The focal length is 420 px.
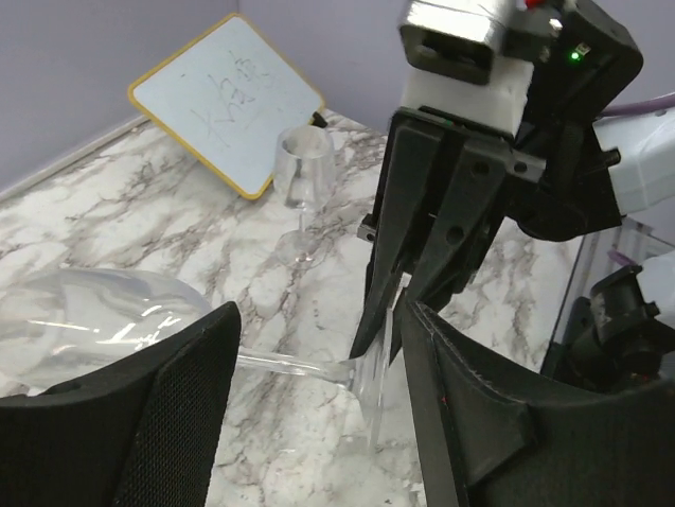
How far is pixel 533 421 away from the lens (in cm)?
5.2

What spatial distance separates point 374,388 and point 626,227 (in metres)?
0.65

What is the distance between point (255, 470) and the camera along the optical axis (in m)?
0.39

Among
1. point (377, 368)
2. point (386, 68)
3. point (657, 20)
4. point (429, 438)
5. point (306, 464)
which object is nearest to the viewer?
point (429, 438)

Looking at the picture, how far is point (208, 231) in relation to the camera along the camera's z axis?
0.57 metres

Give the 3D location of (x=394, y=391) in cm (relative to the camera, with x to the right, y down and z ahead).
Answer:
(6.3, 15.3, 45.6)

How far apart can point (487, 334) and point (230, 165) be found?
0.41 meters

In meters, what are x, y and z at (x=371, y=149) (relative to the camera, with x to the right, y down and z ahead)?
(0.060, -0.182, 0.728)

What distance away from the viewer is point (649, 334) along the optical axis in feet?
1.24

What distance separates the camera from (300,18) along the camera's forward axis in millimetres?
760

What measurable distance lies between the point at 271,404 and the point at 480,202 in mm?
331

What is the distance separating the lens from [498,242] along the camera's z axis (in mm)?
618

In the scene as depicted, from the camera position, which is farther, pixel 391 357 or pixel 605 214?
pixel 605 214

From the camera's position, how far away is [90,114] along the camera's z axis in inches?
25.81

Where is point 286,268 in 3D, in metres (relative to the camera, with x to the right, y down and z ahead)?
(-0.066, 0.020, 0.547)

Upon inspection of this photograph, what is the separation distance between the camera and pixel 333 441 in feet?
1.37

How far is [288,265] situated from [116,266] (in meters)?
0.22

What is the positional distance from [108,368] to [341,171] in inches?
24.36

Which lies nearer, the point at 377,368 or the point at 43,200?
the point at 377,368

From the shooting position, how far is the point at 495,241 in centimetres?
61.9

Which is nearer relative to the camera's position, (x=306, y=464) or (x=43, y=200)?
(x=306, y=464)

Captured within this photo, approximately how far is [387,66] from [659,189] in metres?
0.56

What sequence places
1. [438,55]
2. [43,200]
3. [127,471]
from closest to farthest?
1. [127,471]
2. [438,55]
3. [43,200]
